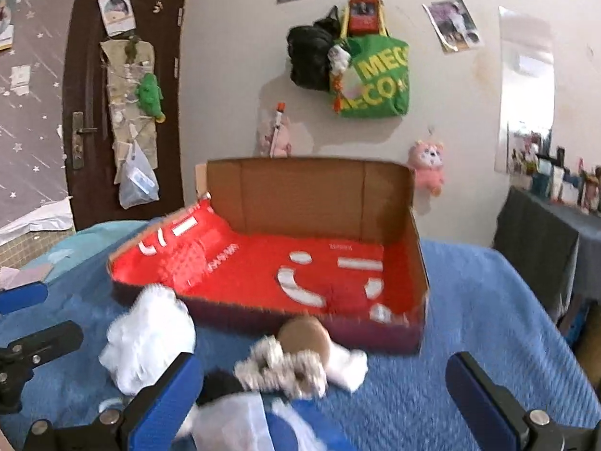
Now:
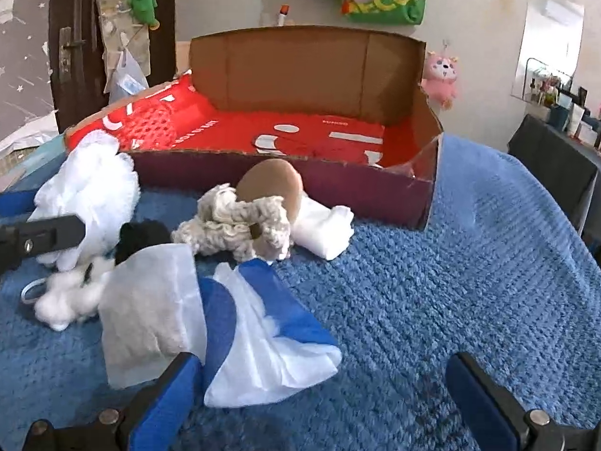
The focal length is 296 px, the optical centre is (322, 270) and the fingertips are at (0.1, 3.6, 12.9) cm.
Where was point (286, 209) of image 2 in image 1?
[322, 363]
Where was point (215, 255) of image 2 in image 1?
[271, 393]
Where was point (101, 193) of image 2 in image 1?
[174, 344]
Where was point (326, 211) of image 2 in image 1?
[347, 355]
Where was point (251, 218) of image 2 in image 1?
[298, 369]
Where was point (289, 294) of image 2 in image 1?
[328, 420]
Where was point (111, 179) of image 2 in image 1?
[176, 330]
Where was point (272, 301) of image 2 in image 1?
[319, 429]
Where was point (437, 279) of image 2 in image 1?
[428, 395]
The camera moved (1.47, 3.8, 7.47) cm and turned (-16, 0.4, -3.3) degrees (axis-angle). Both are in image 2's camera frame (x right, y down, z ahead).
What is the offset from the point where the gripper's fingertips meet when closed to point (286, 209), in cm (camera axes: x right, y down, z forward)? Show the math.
Match in image 1: (322, 363)
Lens distortion: small
Without the rotation = (322, 363) rotated by (16, -0.4, 3.3) degrees = (317, 277)
Shift in y = 277 - 209 = 68 px
Pixels from centre = 277 - 270 = 7 px
Depth = (focal length × move down - pixels from centre × move ahead) / shift = (296 × 3.8 - 7 × 7.47) / 68 = (1124.8 - 52.29) / 68 = 1072.51 / 68 = 15.8 cm
Right of the camera = (x - centre x) × depth / focal length = (286 - 322) × 15.8 / 296 = -1.9 cm
Down from the camera = (y - centre y) × depth / focal length = (209 - 270) × 15.8 / 296 = -3.3 cm
Offset = (right, down, depth) - fingertips = (-1.9, -3.3, 15.8) - (0.1, 3.6, 12.9) = (-2.0, -6.9, 2.9) cm
Between the fingers? no
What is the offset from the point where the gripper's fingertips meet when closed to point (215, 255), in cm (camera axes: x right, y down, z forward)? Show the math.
Match in image 1: (271, 393)
Lens distortion: small
Without the rotation = (271, 393) rotated by (16, -0.4, 3.3) degrees = (268, 301)
Shift in x = 268 - 215 = 53 px
Pixels from centre = 268 - 322 = -54 px
Depth = (focal length × move right - pixels from centre × move ahead) / shift = (296 × 1.47 - (-54) × 7.47) / 53 = (435.12 - (-403.38)) / 53 = 838.5 / 53 = 15.8 cm
Right of the camera ≈ -6.0 cm
Down from the camera ≈ -0.8 cm
Offset = (right, down, depth) - fingertips = (-6.0, -0.8, 15.8) - (0.1, 3.6, 12.9) = (-6.1, -4.4, 2.9) cm
Between the fingers? no
